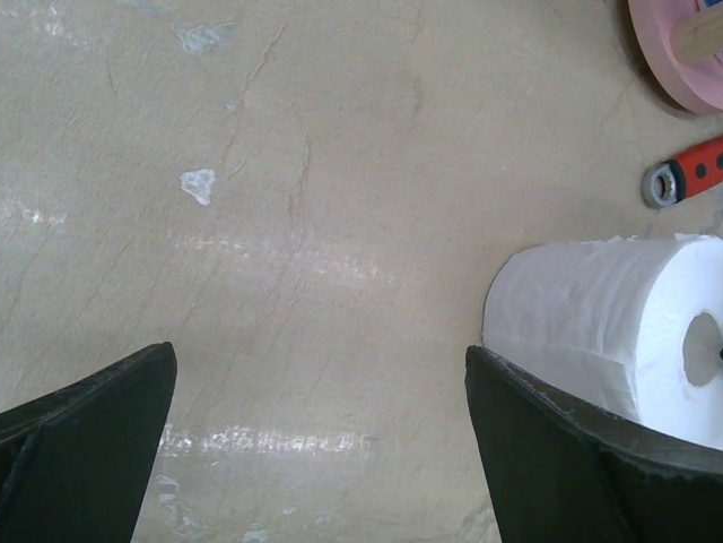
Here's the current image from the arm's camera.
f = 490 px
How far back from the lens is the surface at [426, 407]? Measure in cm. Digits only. 29.2
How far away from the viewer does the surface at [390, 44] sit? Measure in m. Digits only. 0.278
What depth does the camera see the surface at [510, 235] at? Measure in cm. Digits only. 32.0
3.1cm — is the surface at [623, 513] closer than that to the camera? Nope
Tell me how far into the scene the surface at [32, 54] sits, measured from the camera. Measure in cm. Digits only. 20.0
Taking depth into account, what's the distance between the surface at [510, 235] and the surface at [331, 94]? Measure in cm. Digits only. 14.5
